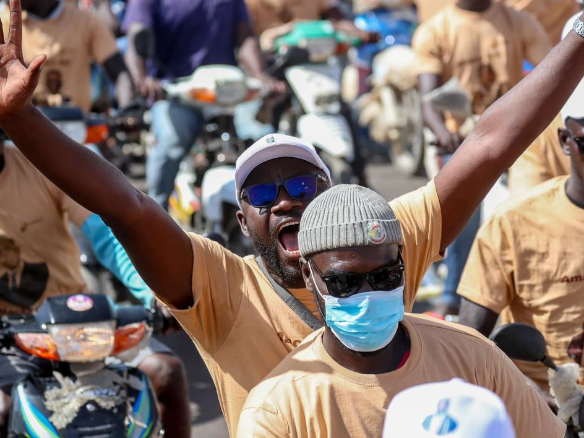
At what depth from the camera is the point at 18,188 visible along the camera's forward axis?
36.5 feet

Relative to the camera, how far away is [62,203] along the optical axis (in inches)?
439

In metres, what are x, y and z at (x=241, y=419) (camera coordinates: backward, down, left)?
(-6.08, 0.47, 0.12)

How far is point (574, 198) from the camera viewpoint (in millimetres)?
9587

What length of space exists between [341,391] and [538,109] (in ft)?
5.47

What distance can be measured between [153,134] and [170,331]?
7.74 m

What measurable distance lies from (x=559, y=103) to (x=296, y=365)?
160 cm

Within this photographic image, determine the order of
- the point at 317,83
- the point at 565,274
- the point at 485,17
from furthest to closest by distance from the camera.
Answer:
the point at 317,83 → the point at 485,17 → the point at 565,274

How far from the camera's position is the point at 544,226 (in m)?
9.47

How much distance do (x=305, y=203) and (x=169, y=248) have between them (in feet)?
2.66

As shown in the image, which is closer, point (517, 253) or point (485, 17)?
point (517, 253)

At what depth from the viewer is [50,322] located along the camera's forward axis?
9.29m

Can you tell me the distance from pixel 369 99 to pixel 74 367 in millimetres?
16740

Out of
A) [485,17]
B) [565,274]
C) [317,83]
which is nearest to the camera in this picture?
[565,274]

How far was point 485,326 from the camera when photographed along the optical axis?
9.27m

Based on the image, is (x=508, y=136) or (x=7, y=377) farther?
(x=7, y=377)

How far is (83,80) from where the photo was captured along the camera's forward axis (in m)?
16.9

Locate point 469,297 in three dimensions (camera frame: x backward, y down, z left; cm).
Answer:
(-934, 28, -64)

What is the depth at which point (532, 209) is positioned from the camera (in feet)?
31.4

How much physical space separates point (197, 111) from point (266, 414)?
38.2 ft

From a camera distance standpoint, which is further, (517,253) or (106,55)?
(106,55)

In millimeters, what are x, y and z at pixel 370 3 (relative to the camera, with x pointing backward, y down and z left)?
(-27930, -2323, -850)

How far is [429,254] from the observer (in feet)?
25.5
